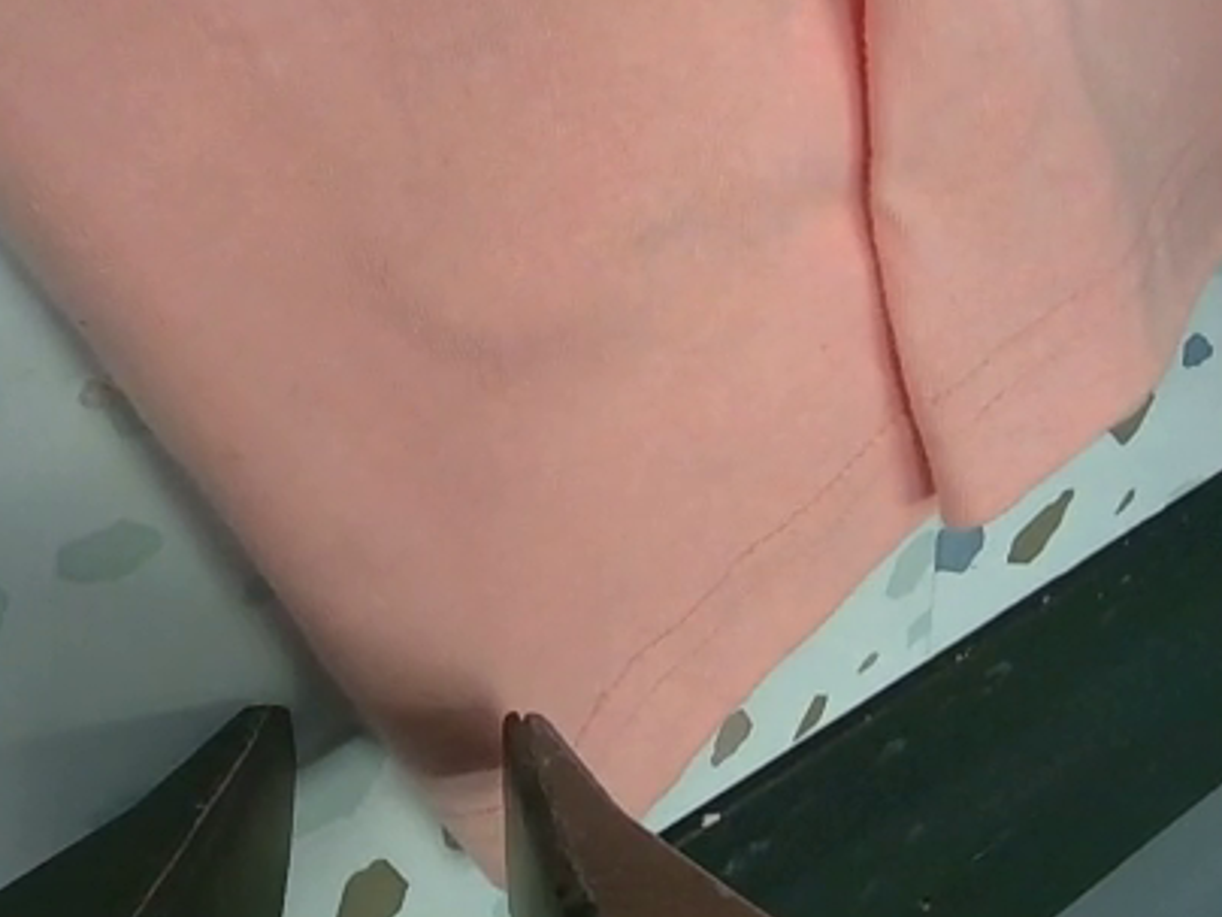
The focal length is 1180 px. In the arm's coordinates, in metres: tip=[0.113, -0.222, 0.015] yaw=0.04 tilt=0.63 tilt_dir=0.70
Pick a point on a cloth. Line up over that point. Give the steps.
Cloth: pixel (591, 210)
Spot straight below the gripper: (383, 720)
Error right in the image ≈ 0.031 m
Error up in the image ≈ 0.060 m
Image right, in the arm's axes = (cos(yaw), sin(yaw)) = (cos(0.04), sin(0.04)) = (0.999, 0.040)
Image up, in the arm's axes = (-sin(yaw), cos(yaw)) = (-0.040, 0.999)
Move = error right × image right + error up × image up = 0.031 × (0.999, 0.040) + 0.060 × (-0.040, 0.999) = (0.029, 0.061) m
Target = tip + move = (0.113, -0.222) + (0.029, 0.061) = (0.142, -0.161) m
Distance to move = √(0.029² + 0.061²) = 0.068 m
Lined up already (within 0.02 m)? 0.068 ≥ 0.02, so no
